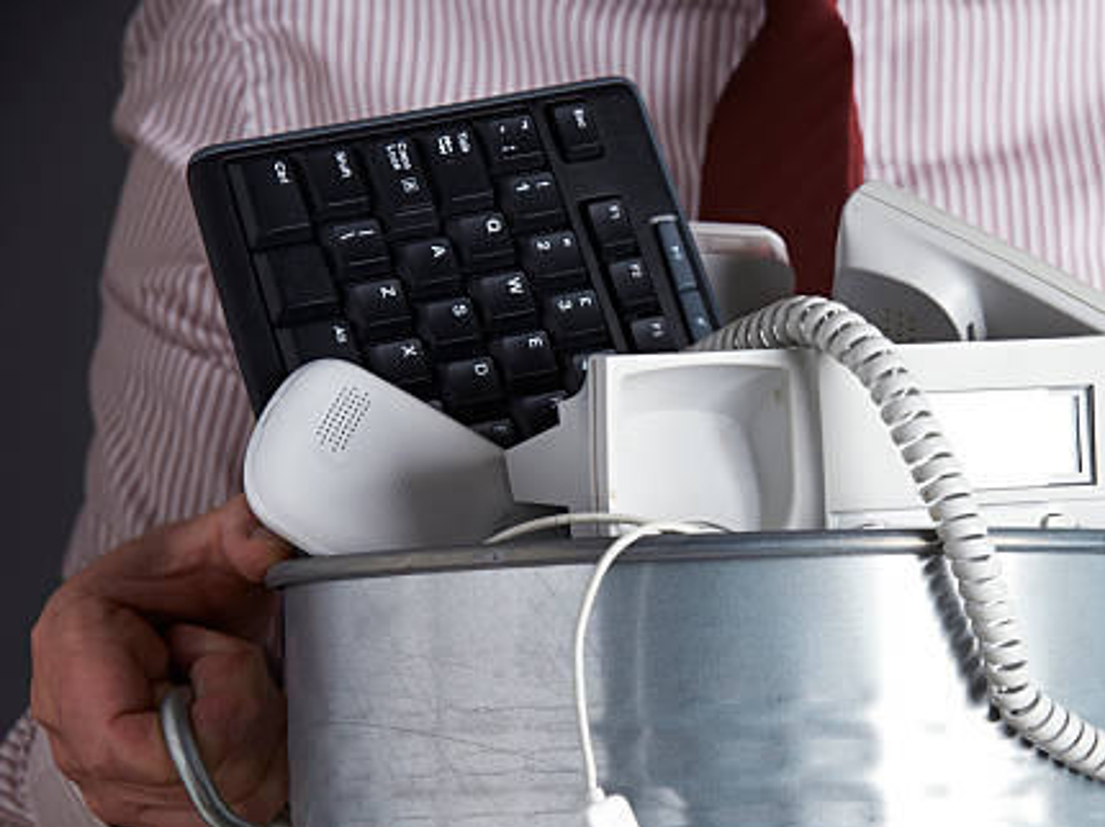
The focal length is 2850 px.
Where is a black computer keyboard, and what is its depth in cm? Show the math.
Location: (456, 250)
Opposite edges: (209, 255), (692, 245)
Span in pixels = √((692 − 209)² + (255 − 245)²) = 483 px
Real span ≈ 15.6 cm
Distance = focal length × real span ÷ span in pixels = 2850 × 15.6 ÷ 483 = 92.0 cm
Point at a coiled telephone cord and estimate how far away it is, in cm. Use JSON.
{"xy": [988, 574], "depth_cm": 73.1}
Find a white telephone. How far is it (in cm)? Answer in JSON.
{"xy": [941, 330], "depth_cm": 84.6}
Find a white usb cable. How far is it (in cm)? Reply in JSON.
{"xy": [605, 807], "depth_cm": 72.5}
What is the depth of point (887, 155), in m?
1.255
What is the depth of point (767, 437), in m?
0.795
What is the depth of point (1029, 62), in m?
1.262
